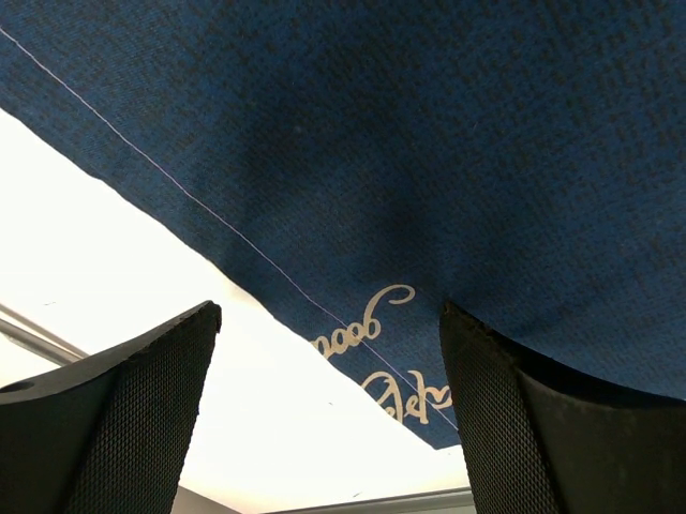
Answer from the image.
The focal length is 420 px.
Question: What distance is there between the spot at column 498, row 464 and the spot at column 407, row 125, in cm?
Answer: 8.1 cm

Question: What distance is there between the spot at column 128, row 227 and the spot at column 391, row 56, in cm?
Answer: 11.0 cm

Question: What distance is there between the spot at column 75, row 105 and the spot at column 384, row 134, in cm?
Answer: 8.8 cm

